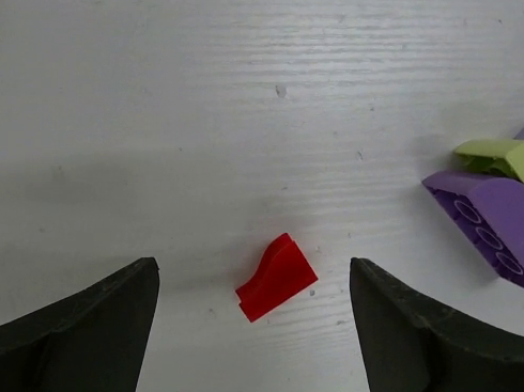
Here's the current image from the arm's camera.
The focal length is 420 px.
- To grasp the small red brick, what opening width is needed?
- roughly 20mm
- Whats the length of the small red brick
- roughly 32mm
